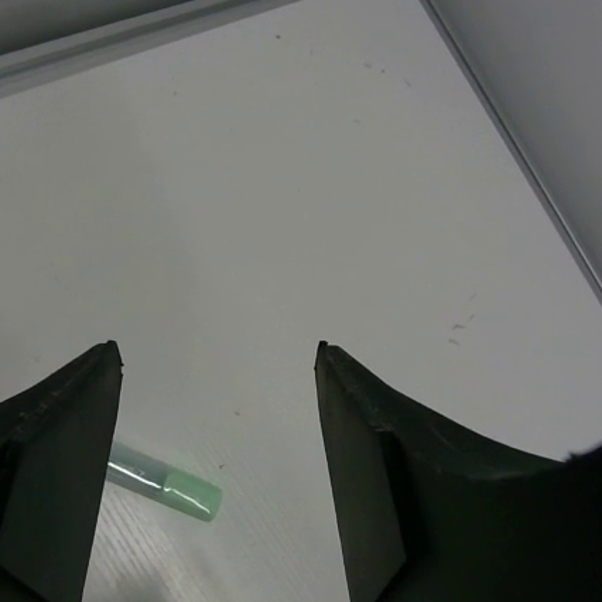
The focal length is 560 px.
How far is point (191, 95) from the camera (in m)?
0.46
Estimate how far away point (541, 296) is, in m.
0.59
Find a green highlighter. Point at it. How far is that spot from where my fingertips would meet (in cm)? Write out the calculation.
Where the fingertips would meet: pixel (216, 359), depth ≈ 14.9 cm
Green highlighter: pixel (137, 472), depth ≈ 36.1 cm
Ahead = object depth - fingertip depth = 36.1 - 14.9 = 21.2 cm
Right of the fingertips ≈ -6.1 cm
Down from the fingertips ≈ 10.1 cm
Total distance = sqrt(ahead^2 + right^2 + down^2) = sqrt(21.2^2 + (-6.1)^2 + 10.1^2) = 24.3 cm
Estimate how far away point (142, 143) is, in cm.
42.8
